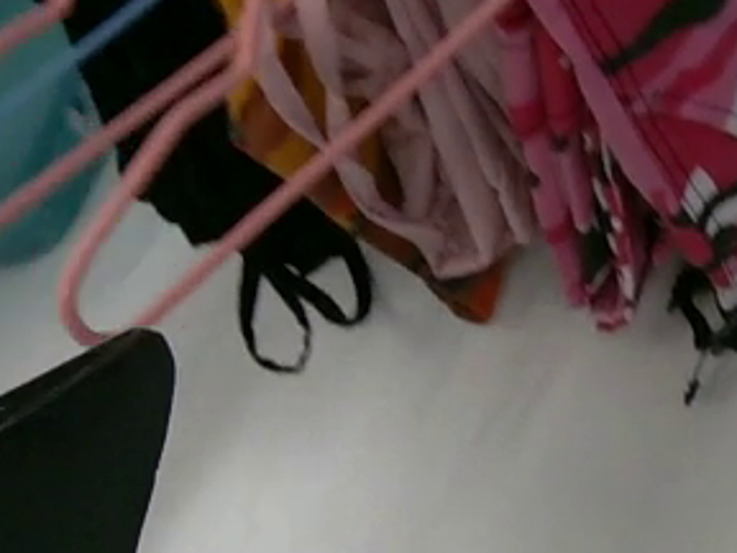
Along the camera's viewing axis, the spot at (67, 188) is 0.723 meters out.
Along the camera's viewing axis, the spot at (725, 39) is 0.367 meters out.
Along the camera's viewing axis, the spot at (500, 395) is 0.571 meters out.
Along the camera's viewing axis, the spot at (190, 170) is 0.484 meters out.
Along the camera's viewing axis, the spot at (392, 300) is 0.621 meters out.
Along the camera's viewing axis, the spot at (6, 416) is 0.110 meters out.
